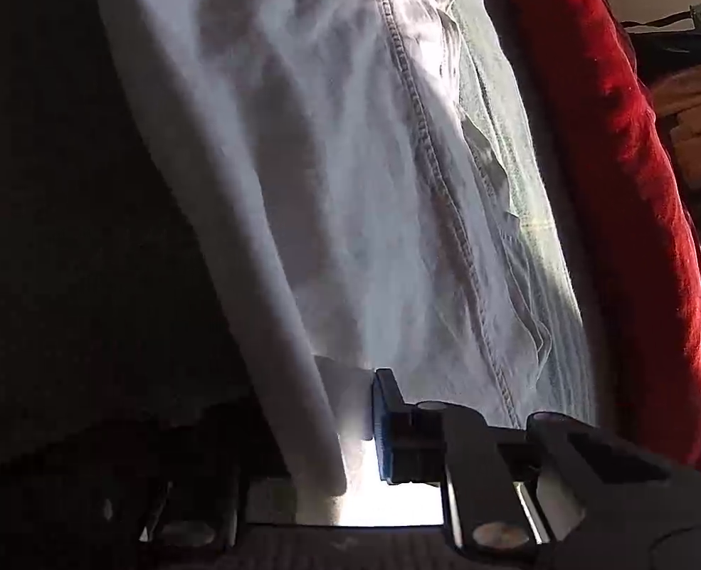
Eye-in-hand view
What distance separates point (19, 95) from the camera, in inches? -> 3.8 inches.
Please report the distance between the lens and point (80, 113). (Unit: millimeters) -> 107 millimeters.
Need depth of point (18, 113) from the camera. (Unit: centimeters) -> 9.6 centimeters.
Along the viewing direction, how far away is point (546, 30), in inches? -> 18.0 inches.
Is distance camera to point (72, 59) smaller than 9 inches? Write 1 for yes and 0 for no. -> 1
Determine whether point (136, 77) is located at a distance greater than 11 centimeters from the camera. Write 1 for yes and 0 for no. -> 0
